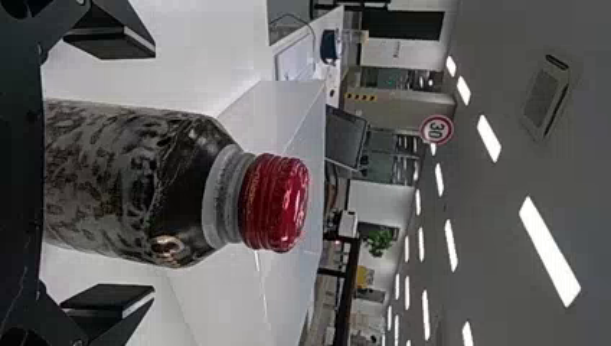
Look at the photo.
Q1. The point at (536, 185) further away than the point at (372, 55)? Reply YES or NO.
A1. NO.

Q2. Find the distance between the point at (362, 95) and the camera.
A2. 8.07m from the camera.

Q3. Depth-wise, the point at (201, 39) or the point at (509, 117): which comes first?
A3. Closer: the point at (201, 39)

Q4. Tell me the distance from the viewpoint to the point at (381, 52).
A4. Around 10.01m.

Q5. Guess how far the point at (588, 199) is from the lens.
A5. It's 2.57m away.

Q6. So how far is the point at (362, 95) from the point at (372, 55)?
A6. I get 2.83m.

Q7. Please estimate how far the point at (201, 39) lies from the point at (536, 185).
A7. The distance is about 4.07m.

